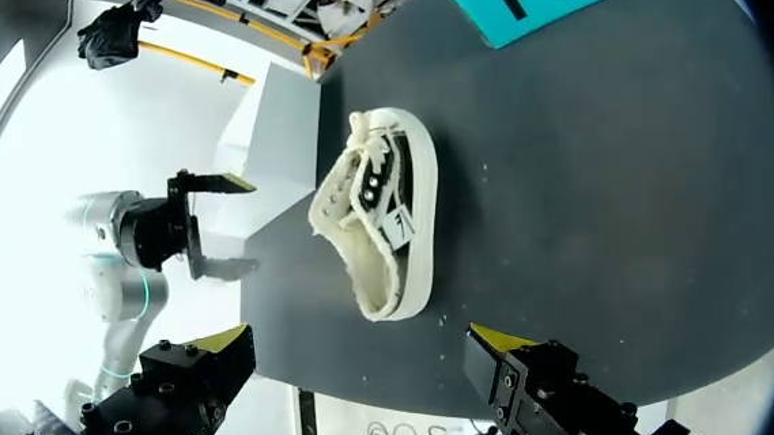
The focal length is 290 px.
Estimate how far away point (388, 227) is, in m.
0.279
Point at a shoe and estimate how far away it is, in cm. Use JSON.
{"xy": [373, 207], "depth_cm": 27.5}
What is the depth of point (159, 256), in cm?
27.2
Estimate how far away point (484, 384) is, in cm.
8.6
